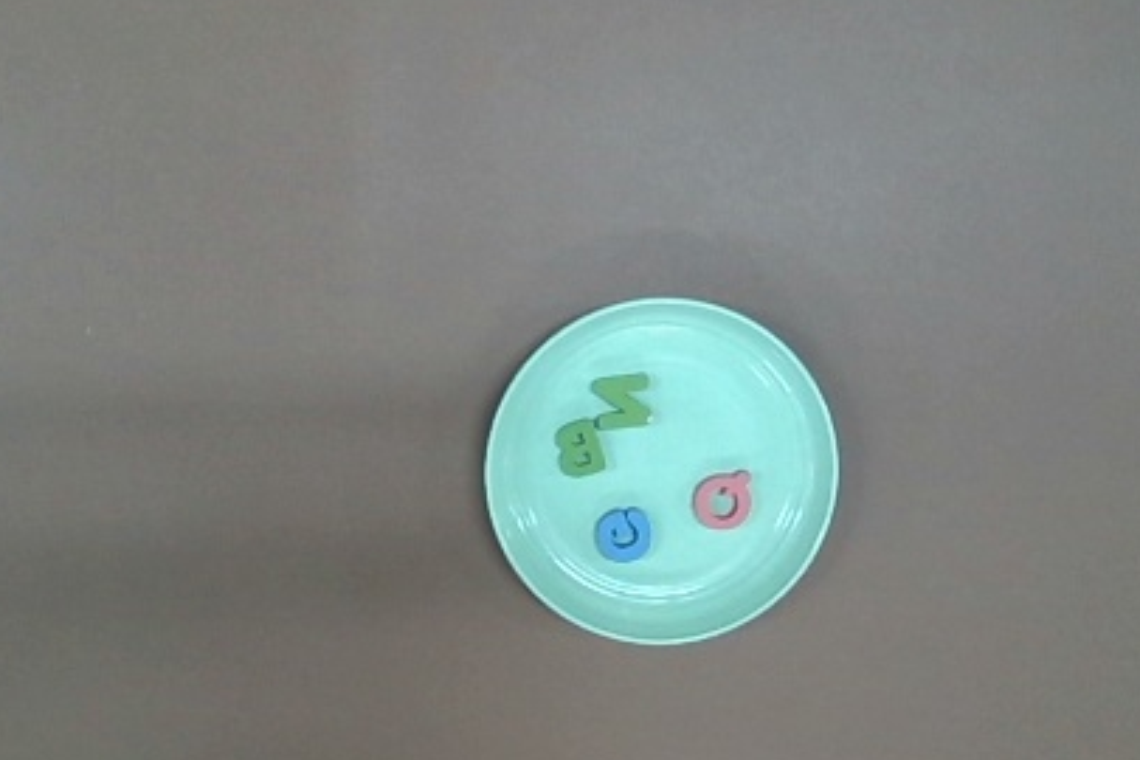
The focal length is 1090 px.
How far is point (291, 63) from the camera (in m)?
0.599
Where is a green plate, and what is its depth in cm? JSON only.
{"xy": [665, 443], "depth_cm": 62.7}
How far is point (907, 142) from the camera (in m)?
0.605
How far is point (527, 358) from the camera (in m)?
0.624
